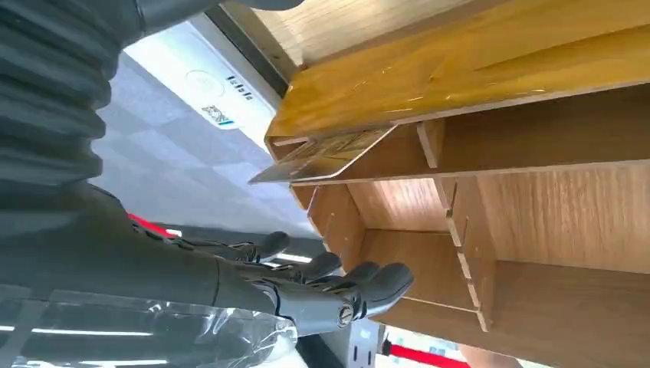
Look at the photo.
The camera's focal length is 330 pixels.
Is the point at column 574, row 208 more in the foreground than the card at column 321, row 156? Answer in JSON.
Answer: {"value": false}
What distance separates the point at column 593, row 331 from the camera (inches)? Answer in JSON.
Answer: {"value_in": 7.3}
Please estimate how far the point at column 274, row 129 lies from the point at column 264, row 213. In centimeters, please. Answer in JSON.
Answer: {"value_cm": 317.1}
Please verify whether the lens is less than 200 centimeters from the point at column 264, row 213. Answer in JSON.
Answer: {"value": false}
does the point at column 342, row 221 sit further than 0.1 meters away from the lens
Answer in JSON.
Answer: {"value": true}
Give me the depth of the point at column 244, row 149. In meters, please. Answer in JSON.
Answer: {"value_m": 2.191}
